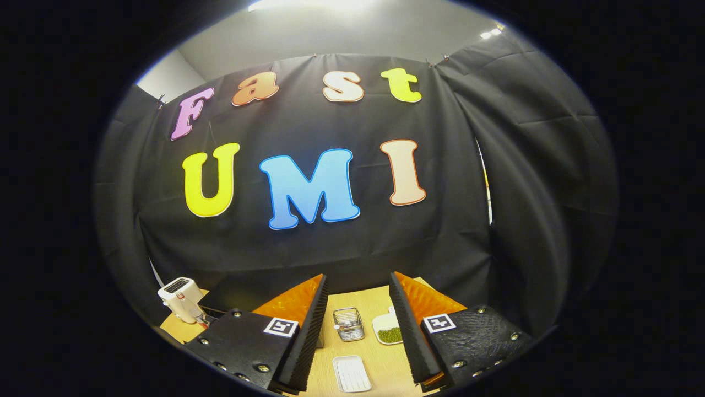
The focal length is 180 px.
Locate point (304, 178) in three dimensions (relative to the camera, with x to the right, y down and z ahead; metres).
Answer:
(-0.184, -0.103, 0.641)

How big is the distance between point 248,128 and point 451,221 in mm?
1028

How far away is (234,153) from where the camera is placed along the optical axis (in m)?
0.575

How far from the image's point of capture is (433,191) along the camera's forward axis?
748 millimetres

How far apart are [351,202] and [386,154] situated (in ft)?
0.904

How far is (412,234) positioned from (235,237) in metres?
0.739

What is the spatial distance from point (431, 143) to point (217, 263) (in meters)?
1.167

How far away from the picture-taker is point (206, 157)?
1.767 ft

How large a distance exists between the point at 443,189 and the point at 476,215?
9.33 inches

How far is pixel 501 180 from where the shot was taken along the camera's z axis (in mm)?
590

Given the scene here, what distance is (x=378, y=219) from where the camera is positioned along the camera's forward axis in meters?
0.698

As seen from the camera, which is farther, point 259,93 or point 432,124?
point 432,124

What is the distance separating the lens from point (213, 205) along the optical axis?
1.808 ft

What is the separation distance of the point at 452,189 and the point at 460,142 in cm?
28.6

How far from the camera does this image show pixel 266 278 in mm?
594

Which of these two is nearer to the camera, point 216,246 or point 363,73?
point 216,246

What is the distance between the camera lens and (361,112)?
2.269 feet

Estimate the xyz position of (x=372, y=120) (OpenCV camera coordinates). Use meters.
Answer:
(0.083, -0.412, 0.701)

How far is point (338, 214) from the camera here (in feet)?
2.186

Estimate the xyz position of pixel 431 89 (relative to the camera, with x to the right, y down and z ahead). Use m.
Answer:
(0.453, -0.750, 0.750)
